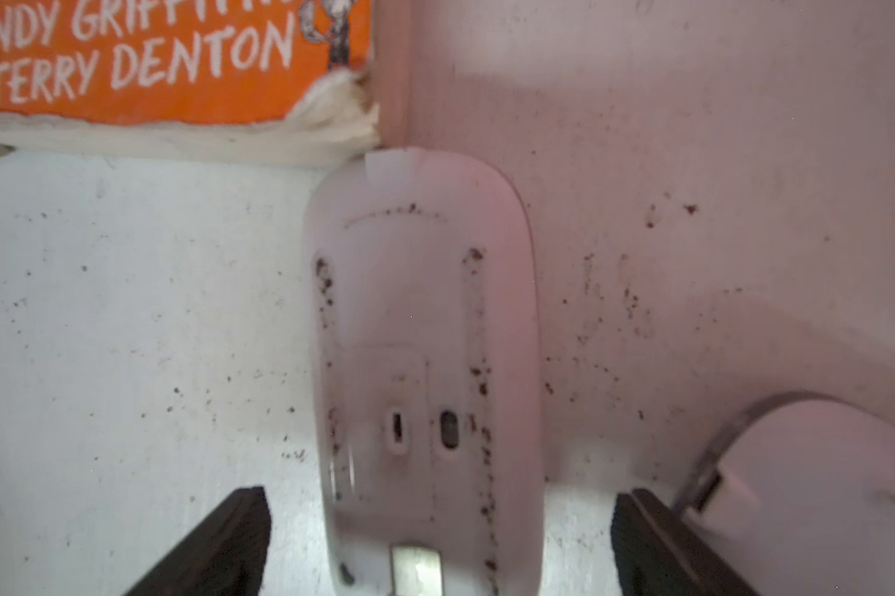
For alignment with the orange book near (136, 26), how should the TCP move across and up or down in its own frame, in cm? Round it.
left 7, up 9
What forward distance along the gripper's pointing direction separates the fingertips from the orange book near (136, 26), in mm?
42
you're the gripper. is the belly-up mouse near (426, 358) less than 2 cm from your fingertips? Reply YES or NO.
NO.
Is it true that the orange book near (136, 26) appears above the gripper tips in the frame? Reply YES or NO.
YES.
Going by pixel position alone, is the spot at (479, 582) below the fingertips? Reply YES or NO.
YES.
